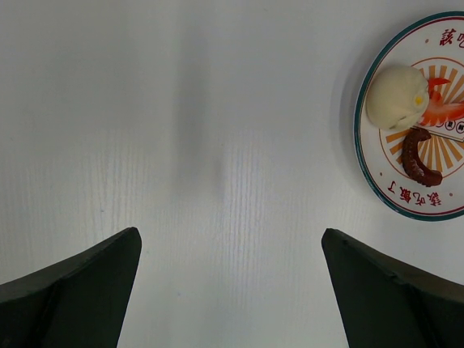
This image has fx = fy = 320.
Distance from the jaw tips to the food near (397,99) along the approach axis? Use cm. Around 16.0 cm to go.
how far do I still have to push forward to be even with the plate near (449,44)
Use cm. Estimated 23.0 cm.
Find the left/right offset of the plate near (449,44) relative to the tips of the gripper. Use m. Looks like 0.207 m to the right.
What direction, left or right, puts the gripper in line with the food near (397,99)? The answer is right.
